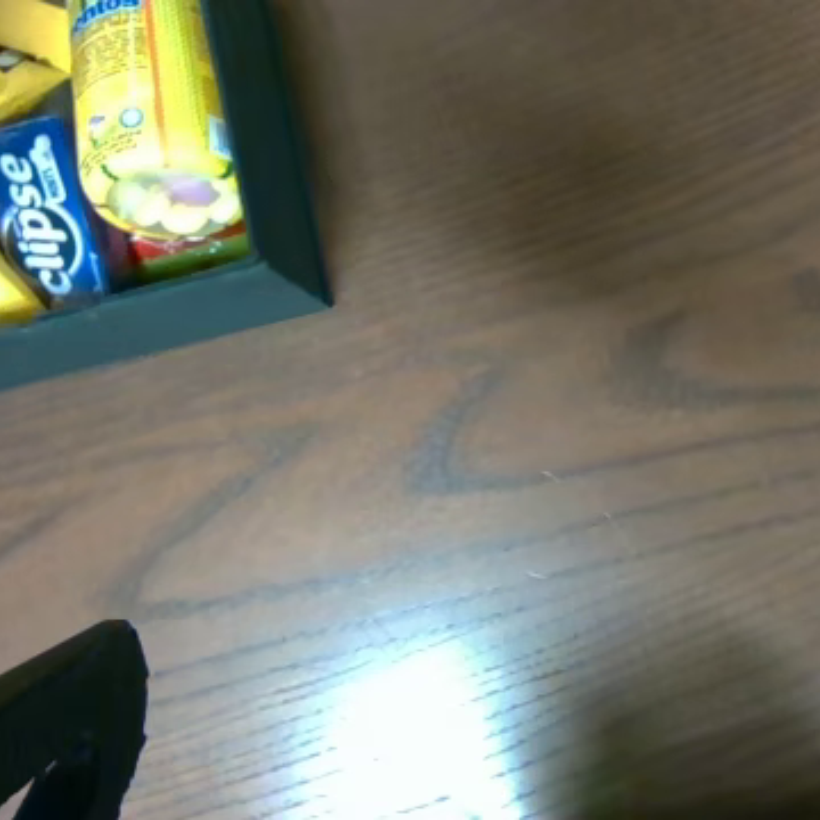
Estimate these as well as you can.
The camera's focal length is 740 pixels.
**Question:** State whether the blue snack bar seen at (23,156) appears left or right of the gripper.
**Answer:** Left.

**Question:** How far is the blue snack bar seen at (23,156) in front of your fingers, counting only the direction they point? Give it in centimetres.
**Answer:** 20.0 cm.

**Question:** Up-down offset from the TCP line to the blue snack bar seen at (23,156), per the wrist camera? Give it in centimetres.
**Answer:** Up: 4.4 cm.

